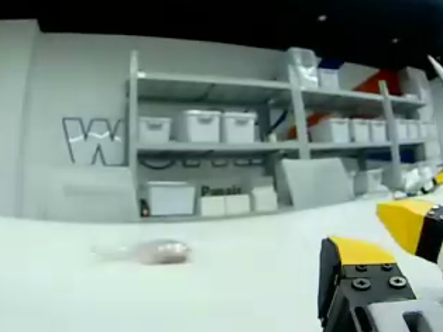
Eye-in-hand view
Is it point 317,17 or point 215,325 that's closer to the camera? Point 215,325 is the nearer one.
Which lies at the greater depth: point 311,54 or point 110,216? Farther: point 311,54
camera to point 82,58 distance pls Its depth is about 2.63 m.
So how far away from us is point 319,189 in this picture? The camera is 1.43 m from point 319,189.
